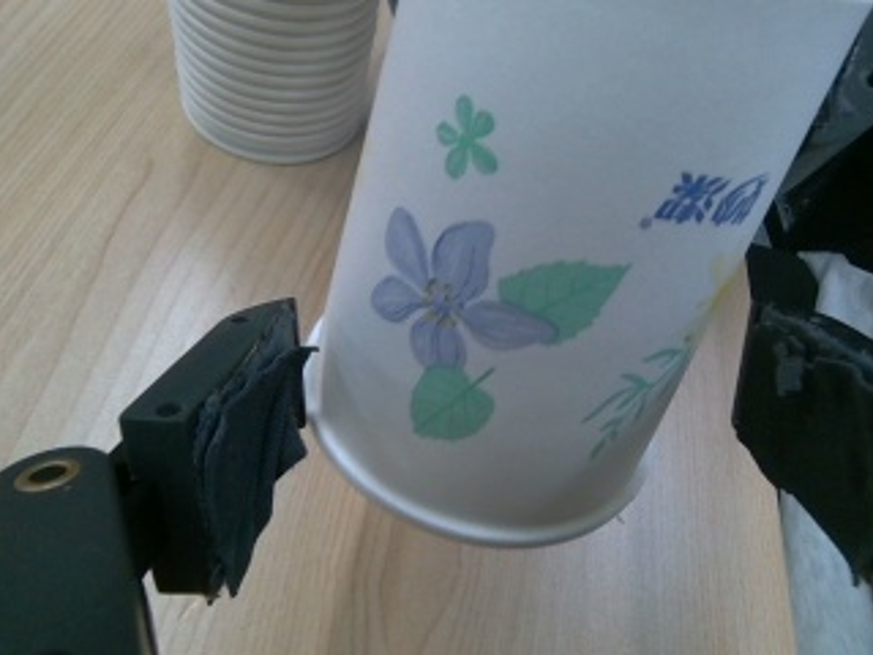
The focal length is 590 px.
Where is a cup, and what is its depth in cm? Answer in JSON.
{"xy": [271, 53], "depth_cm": 19.7}
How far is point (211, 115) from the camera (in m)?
0.222
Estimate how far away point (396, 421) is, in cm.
10.7
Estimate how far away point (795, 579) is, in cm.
20.5
